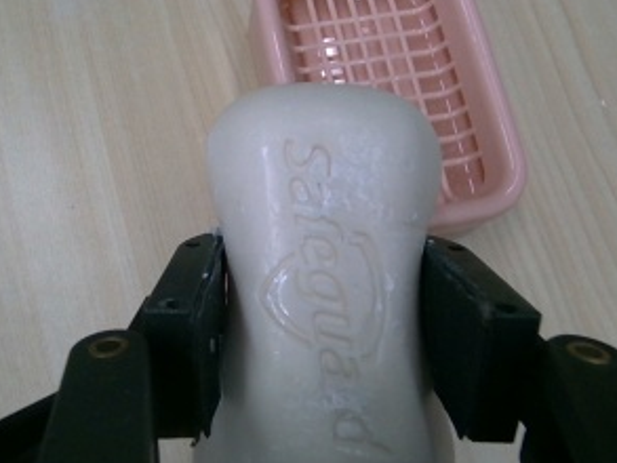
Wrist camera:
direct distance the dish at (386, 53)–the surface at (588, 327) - 14.2 cm.
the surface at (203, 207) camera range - 18.5 cm.
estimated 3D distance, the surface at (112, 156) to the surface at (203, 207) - 4.3 cm.
